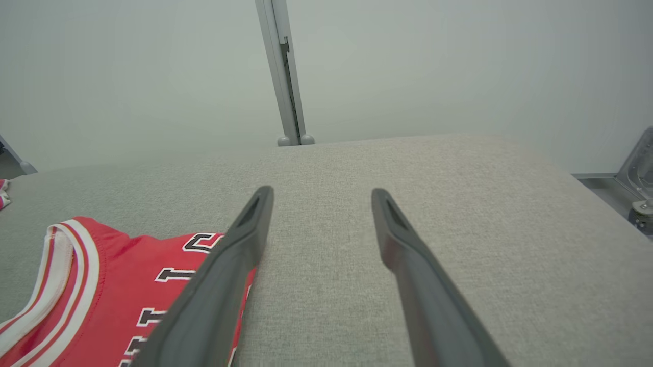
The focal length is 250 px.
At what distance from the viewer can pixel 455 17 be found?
21.19 inches

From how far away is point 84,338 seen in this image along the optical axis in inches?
7.04

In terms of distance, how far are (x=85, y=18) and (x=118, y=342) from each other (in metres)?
0.777

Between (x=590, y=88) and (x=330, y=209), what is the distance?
0.785 meters

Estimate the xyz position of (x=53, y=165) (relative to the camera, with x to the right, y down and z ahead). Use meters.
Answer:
(-0.961, -0.052, 0.840)

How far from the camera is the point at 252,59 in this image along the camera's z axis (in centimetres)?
61.6

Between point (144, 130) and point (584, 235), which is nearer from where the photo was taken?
point (584, 235)

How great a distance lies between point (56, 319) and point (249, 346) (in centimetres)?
16.5

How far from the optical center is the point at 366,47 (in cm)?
58.8

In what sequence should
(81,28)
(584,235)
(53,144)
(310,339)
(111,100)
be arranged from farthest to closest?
(53,144)
(111,100)
(81,28)
(584,235)
(310,339)

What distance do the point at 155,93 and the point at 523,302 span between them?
2.814 ft

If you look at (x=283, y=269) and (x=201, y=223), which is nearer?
(x=283, y=269)

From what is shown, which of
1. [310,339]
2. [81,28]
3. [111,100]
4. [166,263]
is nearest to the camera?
[310,339]

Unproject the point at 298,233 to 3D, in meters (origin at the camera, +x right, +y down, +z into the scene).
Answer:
(-0.028, 0.055, 0.263)

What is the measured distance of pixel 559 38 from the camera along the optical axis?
543mm

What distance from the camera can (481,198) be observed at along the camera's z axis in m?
0.286

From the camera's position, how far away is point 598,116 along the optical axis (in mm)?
642

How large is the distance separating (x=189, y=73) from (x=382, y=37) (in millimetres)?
493

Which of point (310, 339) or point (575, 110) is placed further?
point (575, 110)

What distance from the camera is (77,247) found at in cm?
22.2

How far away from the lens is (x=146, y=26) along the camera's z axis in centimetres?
57.8

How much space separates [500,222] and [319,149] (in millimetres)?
273

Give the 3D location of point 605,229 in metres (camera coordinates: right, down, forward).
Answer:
(0.286, 0.050, 0.240)
